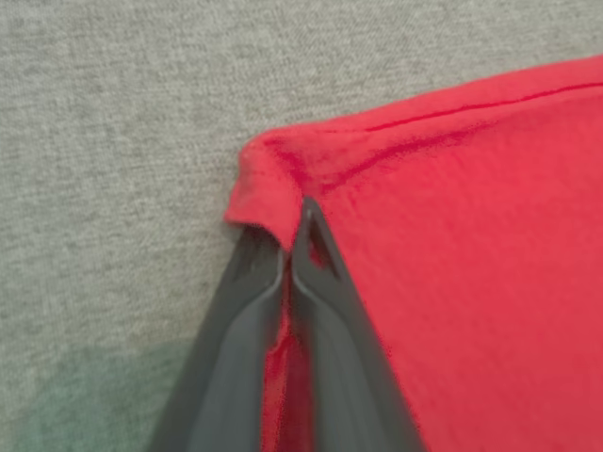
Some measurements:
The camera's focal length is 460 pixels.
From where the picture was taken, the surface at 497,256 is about 4.2in away.
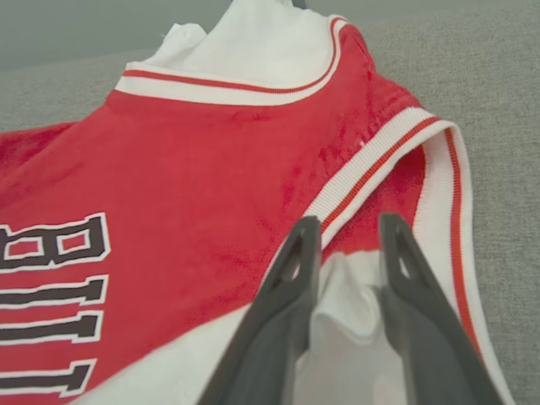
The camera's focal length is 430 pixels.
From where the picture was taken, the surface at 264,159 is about 7.8in away.
